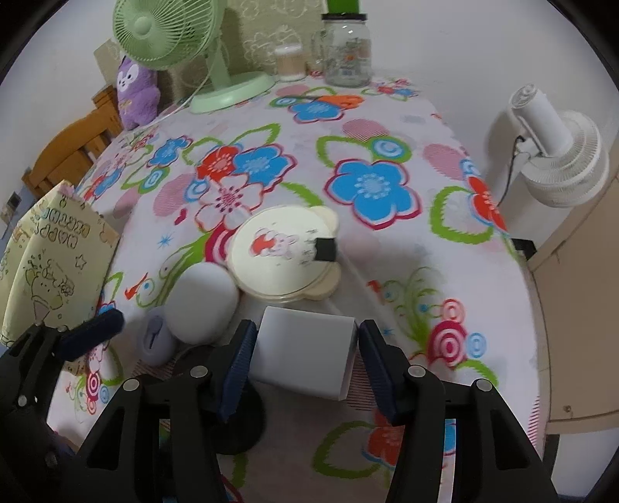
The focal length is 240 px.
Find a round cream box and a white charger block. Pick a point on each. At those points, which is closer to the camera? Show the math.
Round cream box: pixel (282, 257), depth ≈ 15.1 cm
White charger block: pixel (306, 354), depth ≈ 9.9 cm
Compare the depths: 9.9 < 15.1
Answer: white charger block
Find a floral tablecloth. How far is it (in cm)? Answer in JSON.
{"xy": [387, 248], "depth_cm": 15.7}
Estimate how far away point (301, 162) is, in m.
0.211
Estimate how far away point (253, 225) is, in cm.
16.7
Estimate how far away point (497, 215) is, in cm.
16.2
